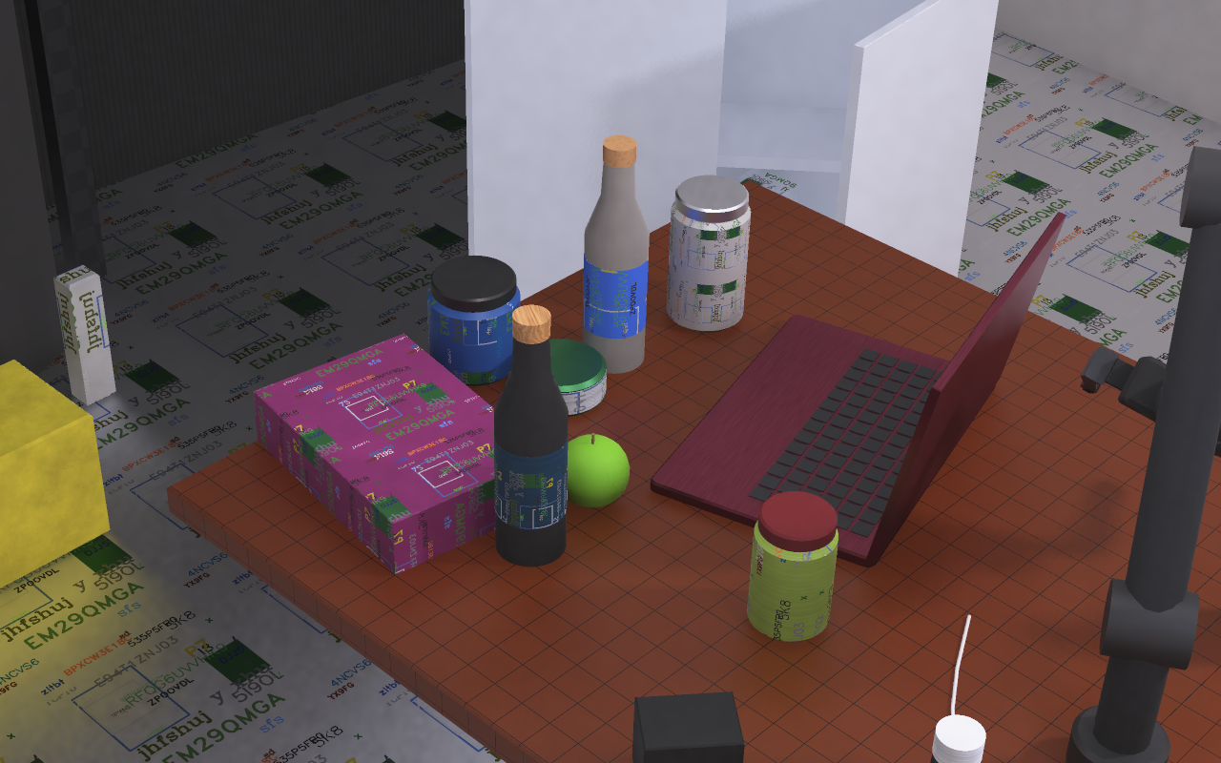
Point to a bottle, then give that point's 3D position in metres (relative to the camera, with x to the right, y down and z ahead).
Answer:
[530,449], at (-0.064, 0.054, 1.588)

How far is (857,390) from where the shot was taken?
1.856 meters

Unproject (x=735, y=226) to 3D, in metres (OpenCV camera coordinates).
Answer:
(0.119, -0.147, 1.885)

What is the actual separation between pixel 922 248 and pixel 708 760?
4.289 ft

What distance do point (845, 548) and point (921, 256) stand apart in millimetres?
1008

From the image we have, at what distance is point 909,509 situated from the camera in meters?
1.710

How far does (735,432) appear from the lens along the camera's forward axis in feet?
5.903

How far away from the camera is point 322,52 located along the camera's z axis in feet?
13.039

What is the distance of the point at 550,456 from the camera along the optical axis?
1598 mm

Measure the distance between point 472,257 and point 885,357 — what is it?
0.405m

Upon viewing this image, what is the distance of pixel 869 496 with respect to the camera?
172.7 centimetres

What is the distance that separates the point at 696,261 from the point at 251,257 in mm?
1823

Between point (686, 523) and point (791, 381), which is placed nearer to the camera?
point (686, 523)

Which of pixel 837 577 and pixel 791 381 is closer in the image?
pixel 837 577

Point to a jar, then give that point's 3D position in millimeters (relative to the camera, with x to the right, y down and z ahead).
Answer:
(708, 254), at (93, -121, 1894)

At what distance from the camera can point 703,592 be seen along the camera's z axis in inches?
64.46

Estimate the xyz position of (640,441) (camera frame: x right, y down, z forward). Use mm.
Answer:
(27, 54, 1805)

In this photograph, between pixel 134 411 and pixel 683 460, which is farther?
pixel 134 411

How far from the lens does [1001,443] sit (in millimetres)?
1816
